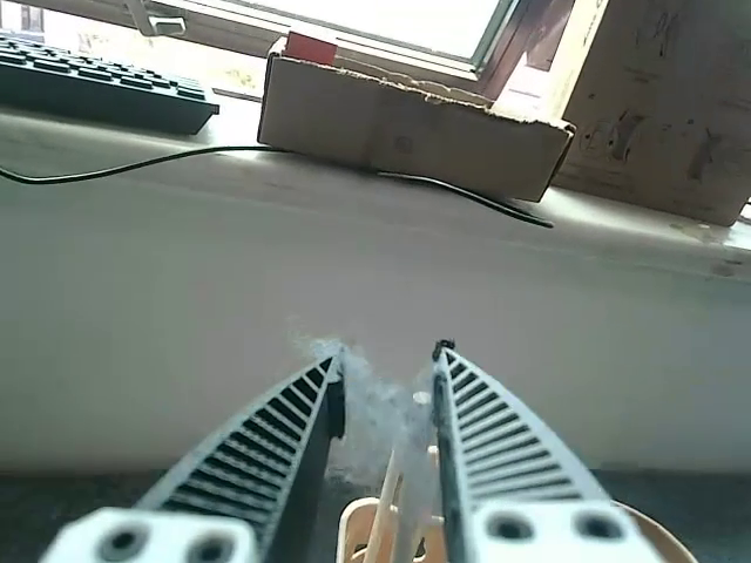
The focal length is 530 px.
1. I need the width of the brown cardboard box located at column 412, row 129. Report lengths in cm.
4.9 cm
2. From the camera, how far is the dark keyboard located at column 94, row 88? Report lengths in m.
0.274 m
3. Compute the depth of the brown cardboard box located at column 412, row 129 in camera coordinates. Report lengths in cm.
30.9 cm
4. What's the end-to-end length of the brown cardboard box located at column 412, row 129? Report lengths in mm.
183 mm
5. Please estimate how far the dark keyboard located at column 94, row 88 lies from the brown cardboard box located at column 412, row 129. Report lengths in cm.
17.0 cm
